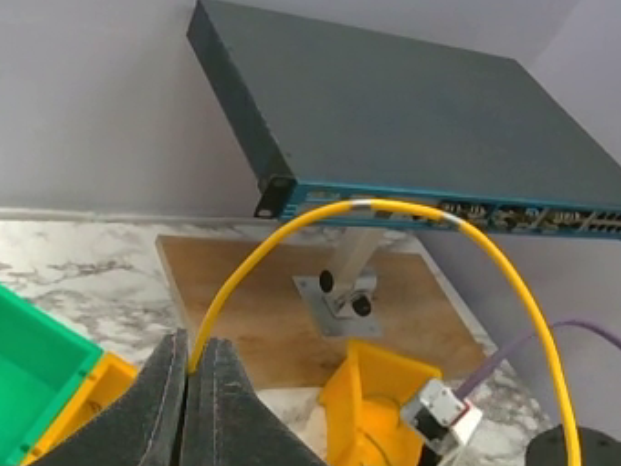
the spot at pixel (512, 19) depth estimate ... 0.97 metres
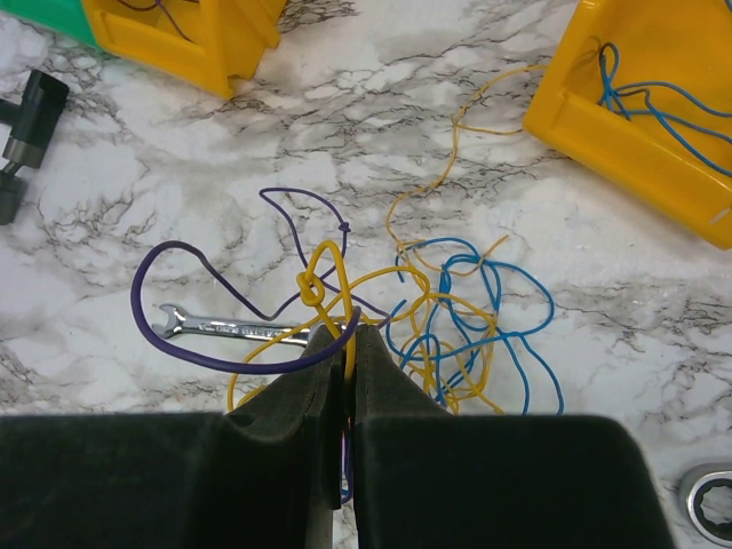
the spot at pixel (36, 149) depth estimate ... 0.36 metres
